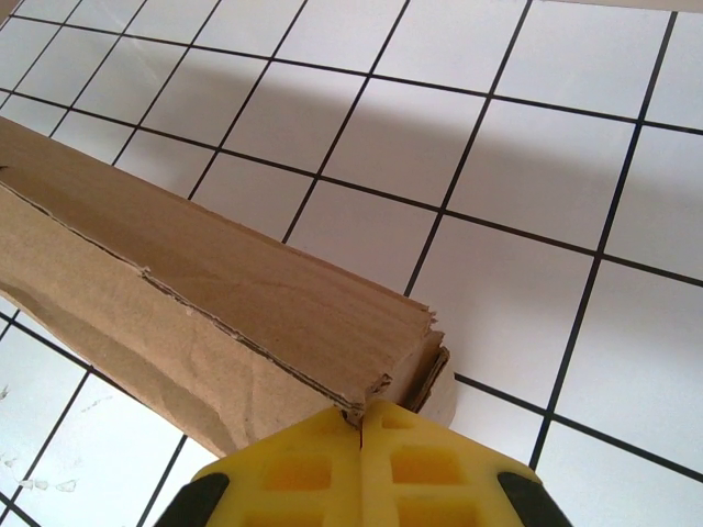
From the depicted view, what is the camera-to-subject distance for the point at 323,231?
31.4 cm

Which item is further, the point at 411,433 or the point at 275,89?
the point at 275,89

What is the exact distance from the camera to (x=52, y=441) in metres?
0.307

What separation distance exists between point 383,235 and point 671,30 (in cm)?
24.8

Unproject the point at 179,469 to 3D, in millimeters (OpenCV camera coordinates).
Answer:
(-110, 130, 277)

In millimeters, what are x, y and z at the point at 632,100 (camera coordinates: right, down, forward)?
(190, -113, 290)

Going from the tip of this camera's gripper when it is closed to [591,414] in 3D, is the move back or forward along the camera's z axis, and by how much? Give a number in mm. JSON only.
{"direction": "forward", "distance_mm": 138}

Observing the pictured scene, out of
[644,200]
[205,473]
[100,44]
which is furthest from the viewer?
[100,44]

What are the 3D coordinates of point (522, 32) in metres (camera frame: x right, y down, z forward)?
(0.132, -0.182, 0.332)

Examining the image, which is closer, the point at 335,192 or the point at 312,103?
the point at 335,192

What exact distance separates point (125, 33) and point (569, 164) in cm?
46.5

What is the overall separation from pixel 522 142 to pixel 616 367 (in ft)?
0.516

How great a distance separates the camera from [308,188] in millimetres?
330

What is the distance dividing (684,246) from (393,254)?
0.561 feet

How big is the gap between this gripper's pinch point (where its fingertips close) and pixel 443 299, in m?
0.190

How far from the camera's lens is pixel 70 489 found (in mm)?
291

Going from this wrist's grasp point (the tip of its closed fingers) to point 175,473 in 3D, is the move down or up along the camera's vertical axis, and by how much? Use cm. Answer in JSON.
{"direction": "down", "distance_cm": 9.8}

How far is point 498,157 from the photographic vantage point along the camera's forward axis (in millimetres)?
300

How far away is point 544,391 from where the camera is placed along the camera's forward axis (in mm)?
241

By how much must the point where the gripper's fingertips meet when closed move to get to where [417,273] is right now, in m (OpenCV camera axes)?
(0.042, -0.031, 0.191)

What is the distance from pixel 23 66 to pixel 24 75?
1.6cm

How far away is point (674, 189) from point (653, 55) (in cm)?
10.6

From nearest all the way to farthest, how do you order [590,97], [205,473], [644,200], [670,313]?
[205,473] < [670,313] < [644,200] < [590,97]

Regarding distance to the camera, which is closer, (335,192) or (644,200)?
(644,200)

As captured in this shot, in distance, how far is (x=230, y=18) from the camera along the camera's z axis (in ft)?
1.401

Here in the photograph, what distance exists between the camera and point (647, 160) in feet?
0.894

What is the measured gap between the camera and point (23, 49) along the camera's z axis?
0.501m
